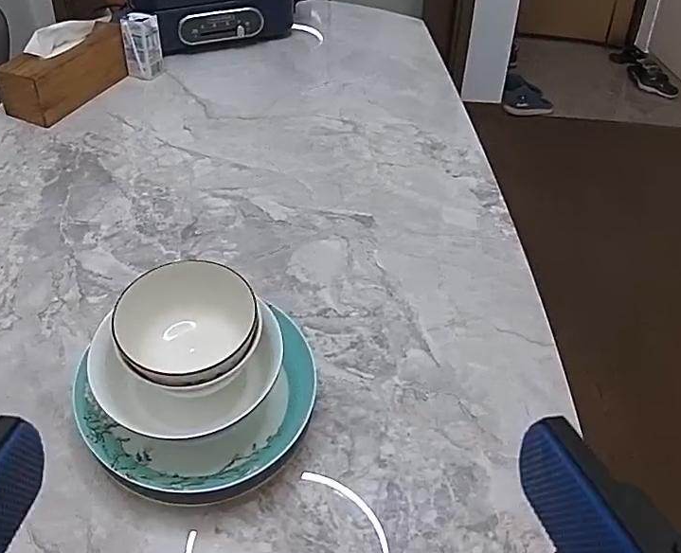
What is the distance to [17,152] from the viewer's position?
0.768 metres

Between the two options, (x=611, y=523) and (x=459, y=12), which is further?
(x=459, y=12)

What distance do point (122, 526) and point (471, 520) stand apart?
0.929ft

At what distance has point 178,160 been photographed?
761 millimetres

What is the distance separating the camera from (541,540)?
1.406 ft

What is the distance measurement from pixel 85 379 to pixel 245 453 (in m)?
0.154

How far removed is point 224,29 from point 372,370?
72.8 cm

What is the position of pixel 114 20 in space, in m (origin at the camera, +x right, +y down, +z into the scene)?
(-0.418, -0.483, 0.958)

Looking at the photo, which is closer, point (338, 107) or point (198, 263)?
point (198, 263)

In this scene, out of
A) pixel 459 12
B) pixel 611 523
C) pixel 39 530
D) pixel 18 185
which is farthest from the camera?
pixel 459 12

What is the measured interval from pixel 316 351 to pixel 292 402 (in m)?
0.089

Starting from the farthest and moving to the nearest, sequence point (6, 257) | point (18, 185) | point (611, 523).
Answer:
point (18, 185)
point (6, 257)
point (611, 523)

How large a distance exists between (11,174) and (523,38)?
9.976 ft

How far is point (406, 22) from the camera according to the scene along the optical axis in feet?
3.749

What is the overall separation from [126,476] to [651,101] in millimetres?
3076

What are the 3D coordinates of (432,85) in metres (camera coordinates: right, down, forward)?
(0.161, -0.321, 0.944)

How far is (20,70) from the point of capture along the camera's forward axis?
0.770m

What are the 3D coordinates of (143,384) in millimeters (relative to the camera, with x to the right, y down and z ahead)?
(-147, 83, 415)

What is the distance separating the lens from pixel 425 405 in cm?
51.8

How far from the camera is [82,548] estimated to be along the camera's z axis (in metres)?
0.398

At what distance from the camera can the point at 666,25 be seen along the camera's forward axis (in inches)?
110.14

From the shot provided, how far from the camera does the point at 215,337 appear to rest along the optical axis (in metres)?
0.434
